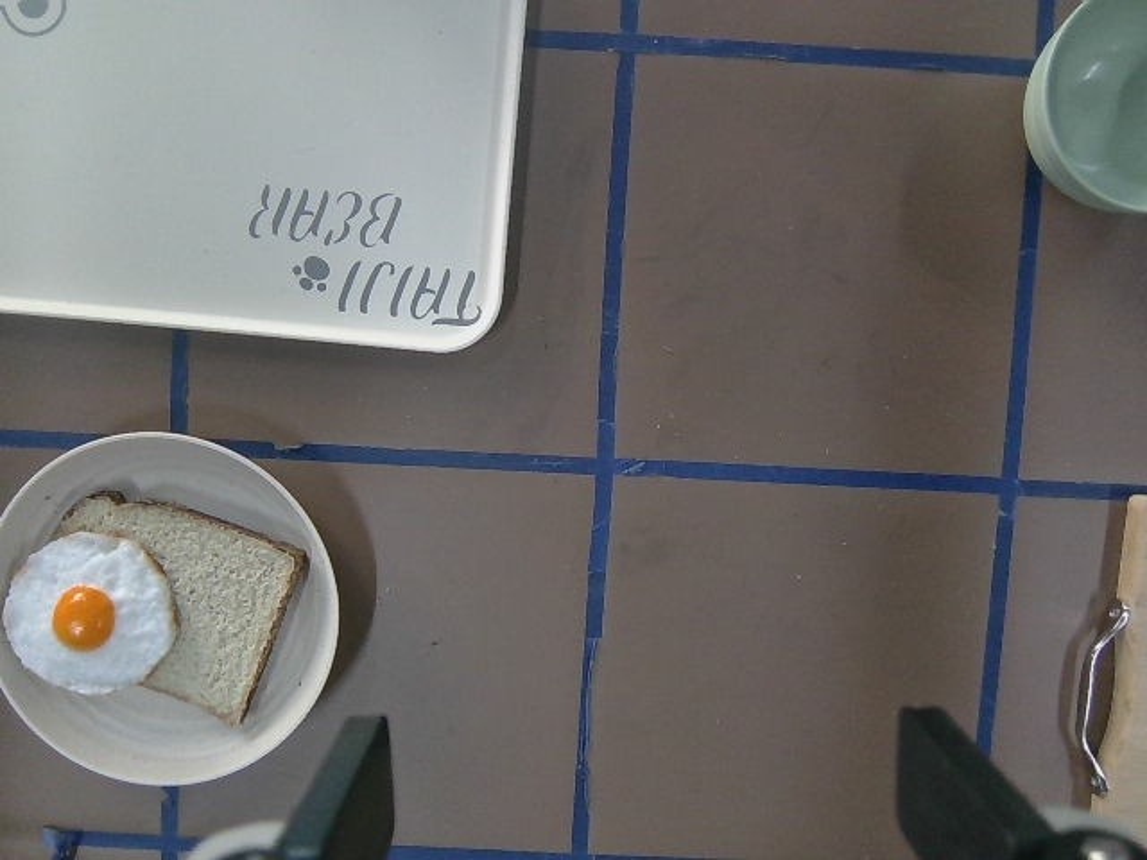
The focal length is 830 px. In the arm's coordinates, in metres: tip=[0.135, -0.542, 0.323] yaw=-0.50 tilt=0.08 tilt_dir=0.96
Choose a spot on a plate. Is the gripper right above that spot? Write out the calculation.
Plate: pixel (137, 735)
Going straight down, the gripper lands at: (595, 524)
Error right in the image ≈ -0.266 m
Error up in the image ≈ -0.118 m
Image right, in the arm's axes = (cos(yaw), sin(yaw)) = (cos(-0.50), sin(-0.50)) = (0.878, -0.479)
Image up, in the arm's axes = (-sin(yaw), cos(yaw)) = (0.479, 0.878)
Move = error right * image right + error up * image up = -0.266 * (0.878, -0.479) + (-0.118) * (0.479, 0.878) = (-0.290, 0.024) m
Target = tip + move = (0.135, -0.542) + (-0.290, 0.024) = (-0.155, -0.518) m
Length of the move = sqrt((-0.290)^2 + 0.024^2) = 0.291 m
Lined up (within 0.02 m)? 0.291 >= 0.02, so no
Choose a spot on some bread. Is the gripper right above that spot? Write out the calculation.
Bread: pixel (233, 577)
Going straight down, the gripper lands at: (595, 524)
Error right in the image ≈ -0.202 m
Error up in the image ≈ -0.025 m
Image right, in the arm's axes = (cos(yaw), sin(yaw)) = (cos(-0.50), sin(-0.50)) = (0.878, -0.479)
Image up, in the arm's axes = (-sin(yaw), cos(yaw)) = (0.479, 0.878)
Move = error right * image right + error up * image up = -0.202 * (0.878, -0.479) + (-0.025) * (0.479, 0.878) = (-0.189, 0.075) m
Target = tip + move = (0.135, -0.542) + (-0.189, 0.075) = (-0.054, -0.467) m
Length of the move = sqrt((-0.189)^2 + 0.075^2) = 0.203 m
Lined up (within 0.02 m)? 0.203 >= 0.02, so no
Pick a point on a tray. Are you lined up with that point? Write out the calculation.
Tray: pixel (284, 169)
Going straight down, the gripper lands at: (595, 524)
Error right in the image ≈ -0.173 m
Error up in the image ≈ 0.204 m
Image right, in the arm's axes = (cos(yaw), sin(yaw)) = (cos(-0.50), sin(-0.50)) = (0.878, -0.479)
Image up, in the arm's axes = (-sin(yaw), cos(yaw)) = (0.479, 0.878)
Move = error right * image right + error up * image up = -0.173 * (0.878, -0.479) + 0.204 * (0.479, 0.878) = (-0.054, 0.262) m
Target = tip + move = (0.135, -0.542) + (-0.054, 0.262) = (0.081, -0.280) m
Length of the move = sqrt((-0.054)^2 + 0.262^2) = 0.268 m
Lined up (within 0.02 m)? 0.268 >= 0.02, so no
